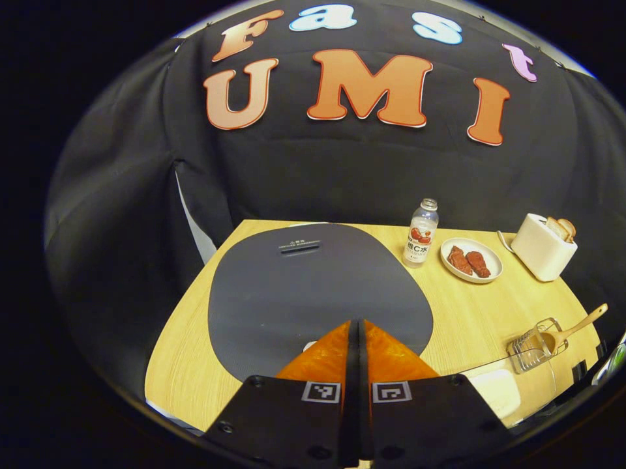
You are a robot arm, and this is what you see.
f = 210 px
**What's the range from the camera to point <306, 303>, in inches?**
6.9

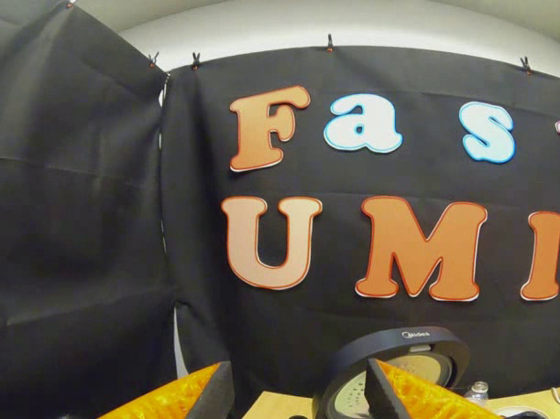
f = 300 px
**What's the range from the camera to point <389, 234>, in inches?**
29.8

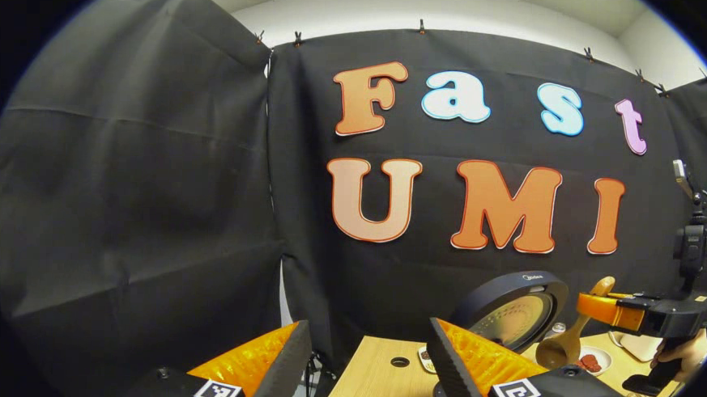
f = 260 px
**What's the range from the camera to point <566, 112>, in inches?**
25.3

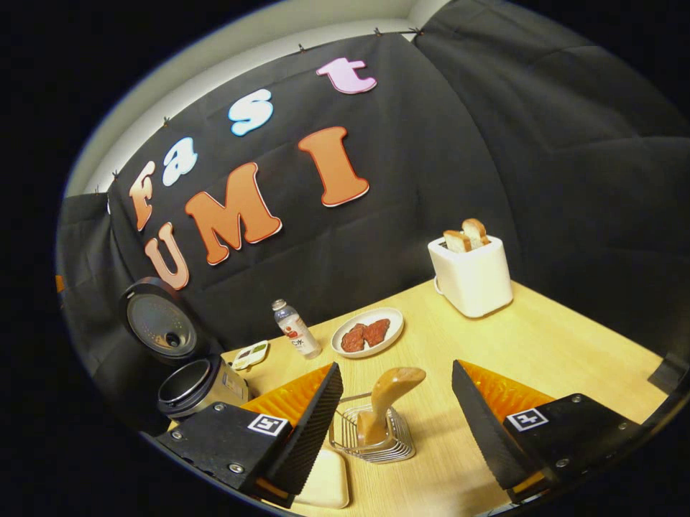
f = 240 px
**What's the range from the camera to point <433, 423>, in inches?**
8.8

